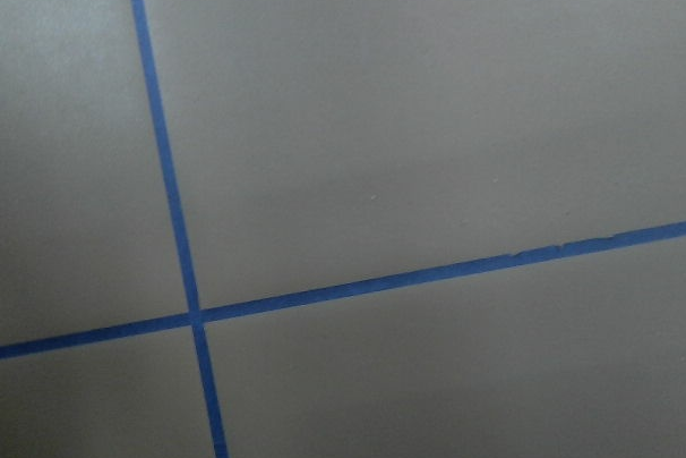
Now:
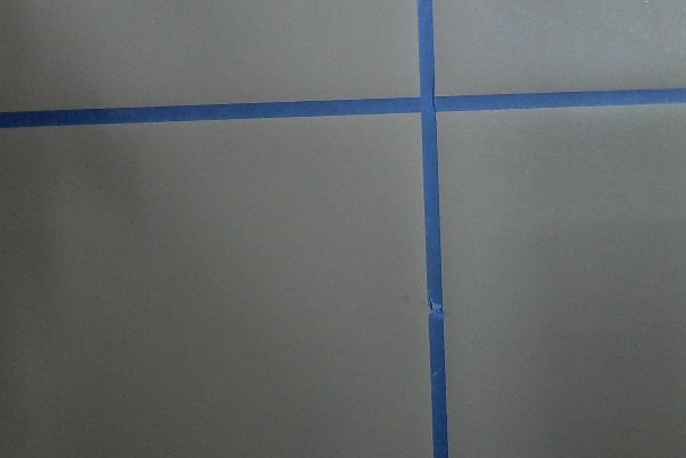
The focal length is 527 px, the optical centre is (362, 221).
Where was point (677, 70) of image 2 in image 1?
[418, 251]
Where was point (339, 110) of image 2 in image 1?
[124, 331]
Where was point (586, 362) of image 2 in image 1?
out of view
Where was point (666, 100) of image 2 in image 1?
[412, 279]
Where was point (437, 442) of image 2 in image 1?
out of view
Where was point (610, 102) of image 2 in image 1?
[360, 289]
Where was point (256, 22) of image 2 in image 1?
[48, 266]
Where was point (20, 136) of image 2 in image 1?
out of view
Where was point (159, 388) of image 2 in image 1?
out of view
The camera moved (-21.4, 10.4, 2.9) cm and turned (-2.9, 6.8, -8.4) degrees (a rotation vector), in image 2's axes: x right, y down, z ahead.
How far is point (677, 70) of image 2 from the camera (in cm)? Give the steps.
In image 1: (418, 251)
Lens distortion: small
Without the rotation = (418, 251) rotated by (2.9, -6.8, 8.4) degrees = (352, 228)
Shift in x = 352 − 677 = -325 px
Pixels from centre = 352 − 362 = -10 px
Depth = (focal length × move right − pixels from centre × move ahead) / shift = (527 × (-21.4) − (-10) × 2.9) / (-325) = (-11277.8 − (-29)) / (-325) = -11248.8 / (-325) = 34.6 cm
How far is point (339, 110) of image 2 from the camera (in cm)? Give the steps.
In image 1: (124, 331)
Lens distortion: small
Without the rotation = (124, 331) rotated by (2.9, -6.8, 8.4) degrees = (34, 267)
Shift in x = 34 − 339 = -305 px
Pixels from centre = 34 − 362 = -328 px
Depth = (focal length × move right − pixels from centre × move ahead) / shift = (527 × (-21.4) − (-328) × 2.9) / (-305) = (-11277.8 − (-951.2)) / (-305) = -10326.6 / (-305) = 33.9 cm
